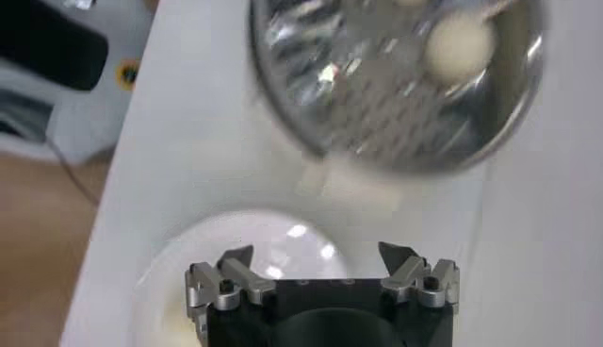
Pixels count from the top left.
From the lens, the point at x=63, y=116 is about 0.852 m away.
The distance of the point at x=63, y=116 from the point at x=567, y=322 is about 1.261 m.
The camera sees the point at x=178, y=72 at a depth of 0.427 m.
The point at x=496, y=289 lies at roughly 0.531 m from the camera.
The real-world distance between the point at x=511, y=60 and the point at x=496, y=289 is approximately 0.391 m.
